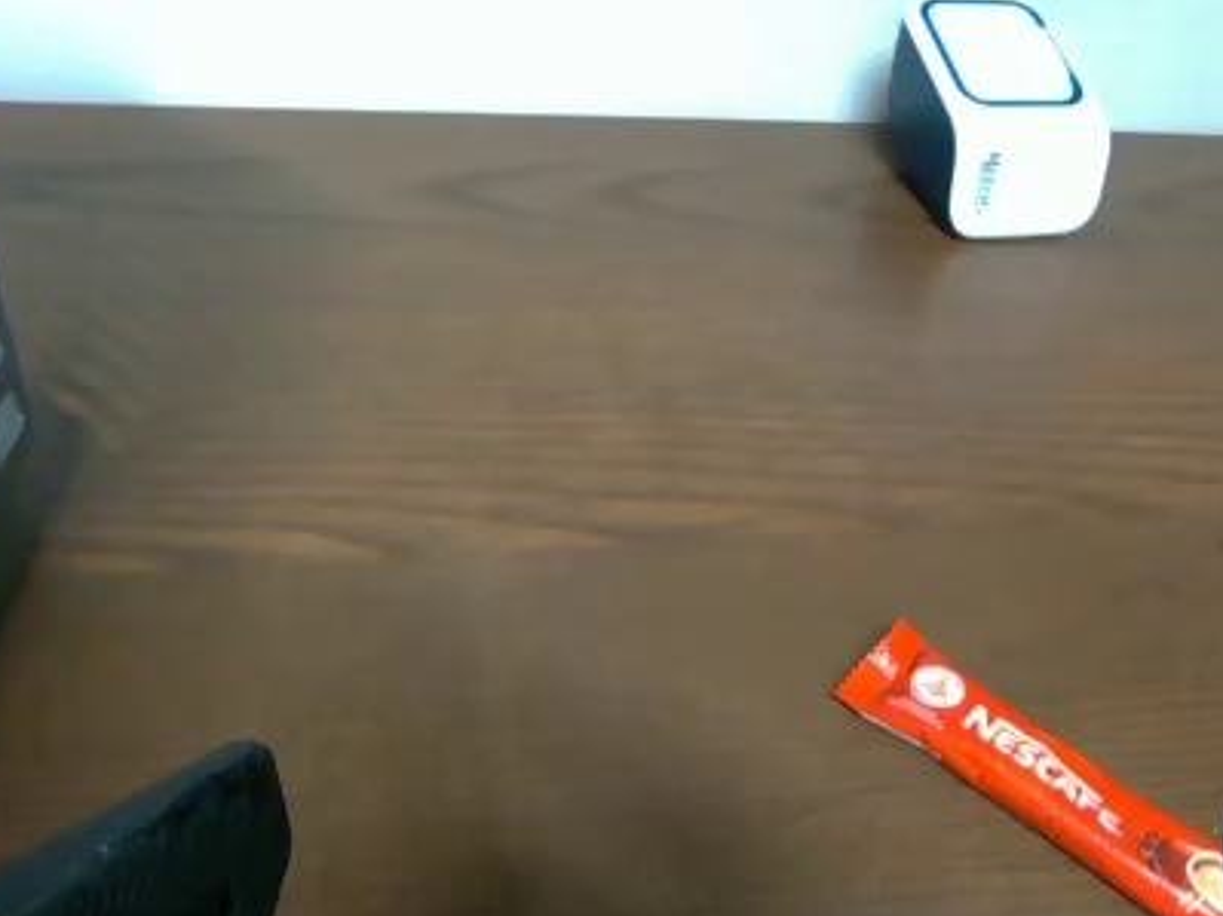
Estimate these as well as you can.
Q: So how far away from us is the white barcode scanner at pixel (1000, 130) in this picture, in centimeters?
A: Approximately 48.1 cm.
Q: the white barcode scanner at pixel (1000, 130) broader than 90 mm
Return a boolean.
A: True
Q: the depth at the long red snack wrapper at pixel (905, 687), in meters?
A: That's 0.284 m.
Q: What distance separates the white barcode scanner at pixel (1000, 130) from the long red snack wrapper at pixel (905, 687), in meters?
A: About 0.308 m, straight-line.
